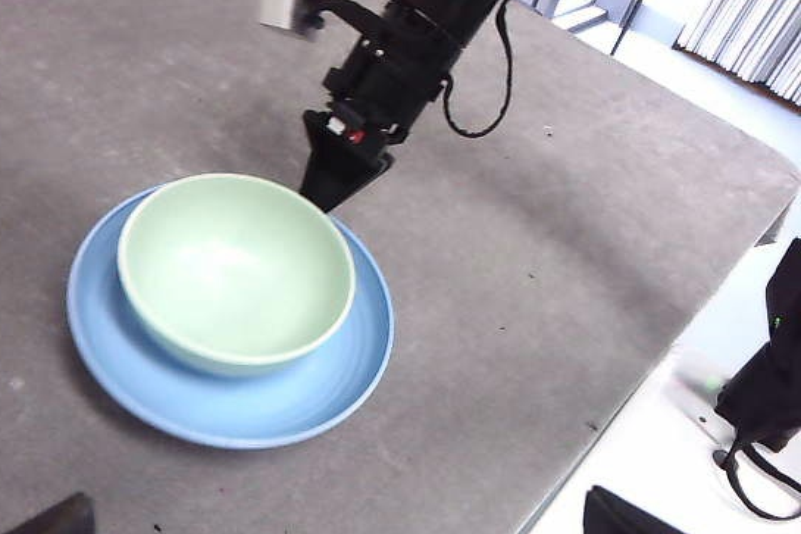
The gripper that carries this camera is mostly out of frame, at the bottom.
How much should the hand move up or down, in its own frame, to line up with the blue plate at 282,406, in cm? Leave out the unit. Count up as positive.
-11.7
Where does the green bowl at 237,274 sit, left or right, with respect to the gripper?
left
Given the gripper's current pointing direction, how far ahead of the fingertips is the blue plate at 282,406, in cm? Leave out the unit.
29.0
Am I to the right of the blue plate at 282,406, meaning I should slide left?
Yes.
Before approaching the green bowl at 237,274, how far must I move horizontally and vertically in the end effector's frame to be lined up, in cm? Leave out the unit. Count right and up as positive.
-7.5, -4.6
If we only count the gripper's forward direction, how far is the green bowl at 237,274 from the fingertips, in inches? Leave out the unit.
14.1
